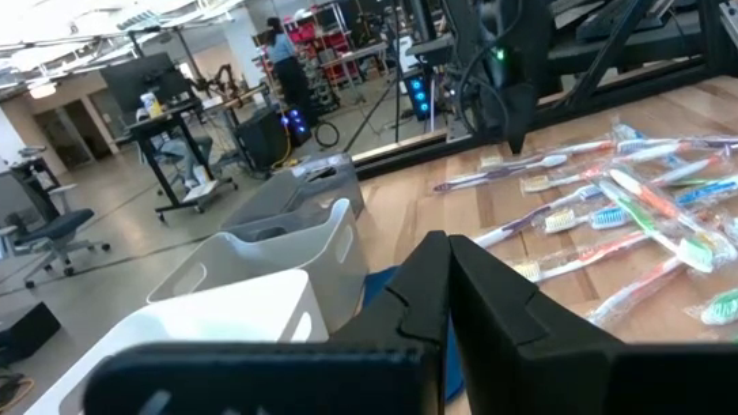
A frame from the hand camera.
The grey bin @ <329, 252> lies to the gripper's left.
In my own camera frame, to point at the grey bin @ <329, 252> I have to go down.
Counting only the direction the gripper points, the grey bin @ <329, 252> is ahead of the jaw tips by 26.5 cm.
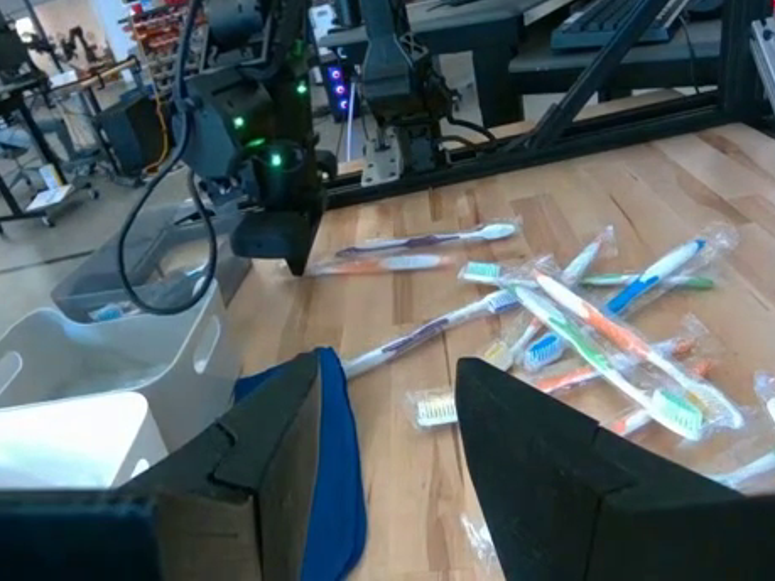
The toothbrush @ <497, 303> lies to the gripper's right.
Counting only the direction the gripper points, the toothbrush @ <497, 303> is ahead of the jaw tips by 31.7 cm.
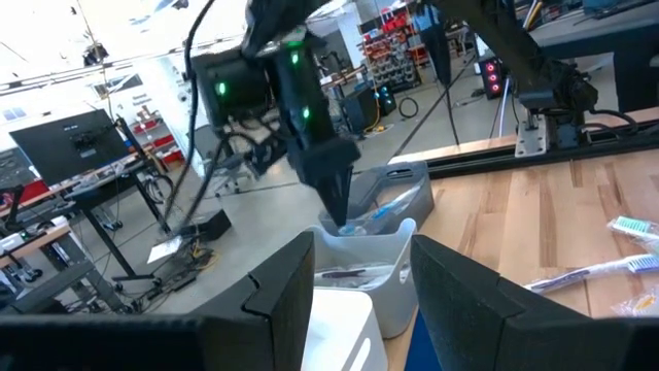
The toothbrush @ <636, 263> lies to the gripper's right.
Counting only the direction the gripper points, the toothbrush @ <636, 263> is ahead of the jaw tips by 19.6 cm.
